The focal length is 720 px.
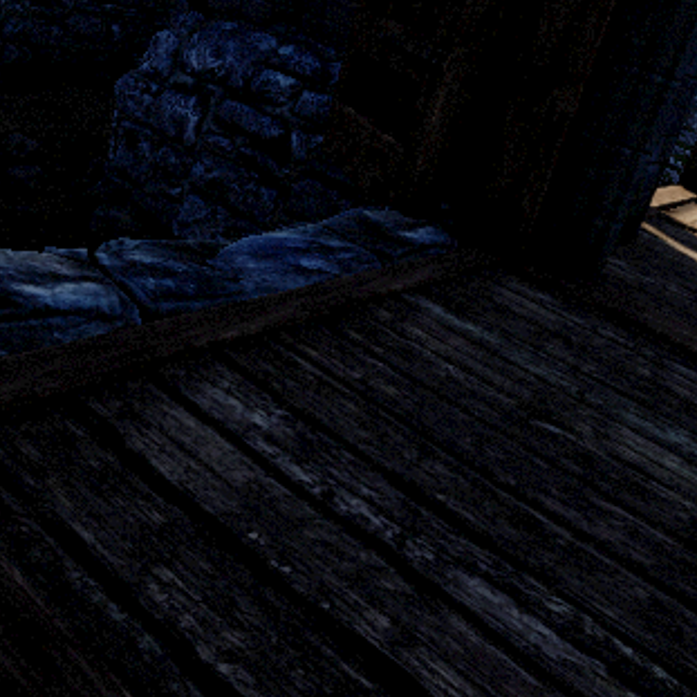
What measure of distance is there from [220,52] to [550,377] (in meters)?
3.91

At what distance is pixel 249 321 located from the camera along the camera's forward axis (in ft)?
7.36

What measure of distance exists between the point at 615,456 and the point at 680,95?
2.92m

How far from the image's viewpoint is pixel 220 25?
17.5 feet

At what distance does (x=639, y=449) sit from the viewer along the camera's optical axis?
2.21 metres

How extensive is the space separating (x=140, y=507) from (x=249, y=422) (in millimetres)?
398

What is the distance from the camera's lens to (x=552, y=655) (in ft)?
4.67

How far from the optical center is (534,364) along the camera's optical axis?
2.57 metres

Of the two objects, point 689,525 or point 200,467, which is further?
point 689,525

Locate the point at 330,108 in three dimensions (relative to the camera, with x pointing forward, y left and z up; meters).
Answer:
(4.54, 0.11, 1.57)

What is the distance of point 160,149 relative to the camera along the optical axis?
5520 millimetres

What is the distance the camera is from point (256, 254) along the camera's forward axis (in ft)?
9.54

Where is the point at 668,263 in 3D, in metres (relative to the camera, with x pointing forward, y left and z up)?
(4.46, -2.09, 0.56)

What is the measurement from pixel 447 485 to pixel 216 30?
463 centimetres

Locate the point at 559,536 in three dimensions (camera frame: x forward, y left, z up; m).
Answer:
(1.74, -0.51, -0.45)

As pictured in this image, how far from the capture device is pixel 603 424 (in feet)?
7.54

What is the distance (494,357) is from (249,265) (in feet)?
3.30

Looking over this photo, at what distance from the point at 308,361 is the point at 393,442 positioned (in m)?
0.41

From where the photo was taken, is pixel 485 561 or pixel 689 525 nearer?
pixel 485 561

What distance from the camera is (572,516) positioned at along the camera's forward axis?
71.9 inches
